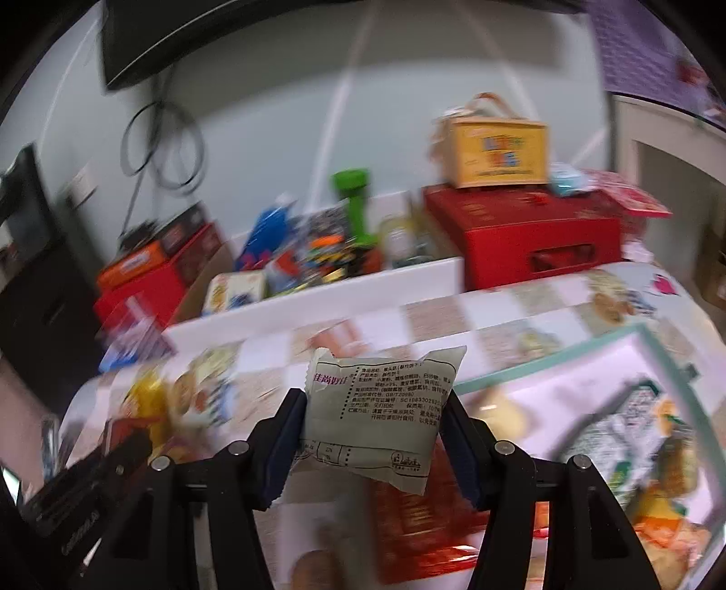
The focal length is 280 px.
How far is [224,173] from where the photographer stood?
1.544 feet

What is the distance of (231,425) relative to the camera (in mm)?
230

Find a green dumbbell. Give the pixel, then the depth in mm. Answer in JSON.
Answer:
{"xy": [354, 200], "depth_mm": 498}

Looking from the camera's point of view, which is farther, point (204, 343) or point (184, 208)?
point (184, 208)

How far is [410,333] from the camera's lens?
0.27m

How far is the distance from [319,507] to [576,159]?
2.720 ft

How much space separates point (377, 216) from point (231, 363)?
0.42 metres

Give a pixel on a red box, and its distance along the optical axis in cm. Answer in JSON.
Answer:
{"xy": [522, 236], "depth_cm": 33.4}

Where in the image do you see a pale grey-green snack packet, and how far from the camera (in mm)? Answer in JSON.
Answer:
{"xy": [381, 409], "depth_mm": 106}

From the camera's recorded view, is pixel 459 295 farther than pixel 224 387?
Yes

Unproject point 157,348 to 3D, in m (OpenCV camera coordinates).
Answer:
(-0.404, 0.054, 0.425)

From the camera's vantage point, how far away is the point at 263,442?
0.08m

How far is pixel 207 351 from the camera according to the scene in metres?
0.30

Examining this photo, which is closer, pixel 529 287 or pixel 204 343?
pixel 529 287

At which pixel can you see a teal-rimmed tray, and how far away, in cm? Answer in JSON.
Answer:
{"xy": [545, 363], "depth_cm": 18.8}

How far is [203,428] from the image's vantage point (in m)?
0.23

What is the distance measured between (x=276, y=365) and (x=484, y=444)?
228 millimetres

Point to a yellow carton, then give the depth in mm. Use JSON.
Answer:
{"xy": [499, 150], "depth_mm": 390}

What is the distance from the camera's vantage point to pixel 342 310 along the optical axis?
0.32m

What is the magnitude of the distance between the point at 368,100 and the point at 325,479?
58.0cm

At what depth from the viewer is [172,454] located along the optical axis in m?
0.18

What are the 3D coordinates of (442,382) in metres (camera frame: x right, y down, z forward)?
(0.029, 0.024, 0.105)
